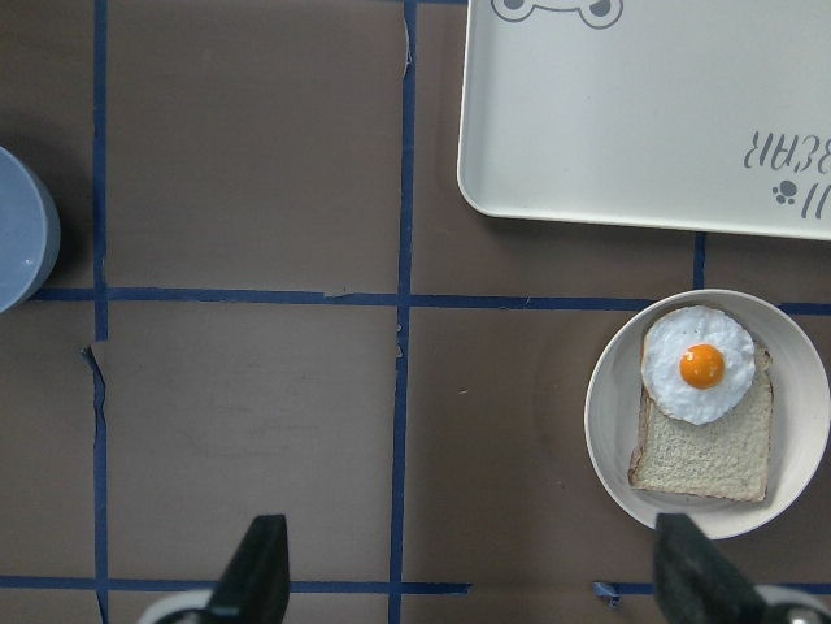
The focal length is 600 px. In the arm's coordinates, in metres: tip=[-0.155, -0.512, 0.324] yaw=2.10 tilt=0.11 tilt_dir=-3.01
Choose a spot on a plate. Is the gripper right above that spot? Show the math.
Plate: at (797, 371)
Spot straight below the gripper: (421, 379)
Offset right in the picture ≈ 0.297 m
Offset up in the picture ≈ 0.003 m
Picture right, in the arm's axes = (cos(yaw), sin(yaw)) = (cos(2.10), sin(2.10)) = (-0.505, 0.863)
Picture up, in the arm's axes = (-sin(yaw), cos(yaw)) = (-0.863, -0.505)
Move = offset right × picture right + offset up × picture up = 0.297 × (-0.505, 0.863) + 0.003 × (-0.863, -0.505) = (-0.153, 0.255) m
Target = tip + move = (-0.155, -0.512) + (-0.153, 0.255) = (-0.308, -0.257) m
Distance to move = √((-0.153)² + 0.255²) = 0.297 m
Lined up (within 0.02 m)? 0.297 ≥ 0.02, so no
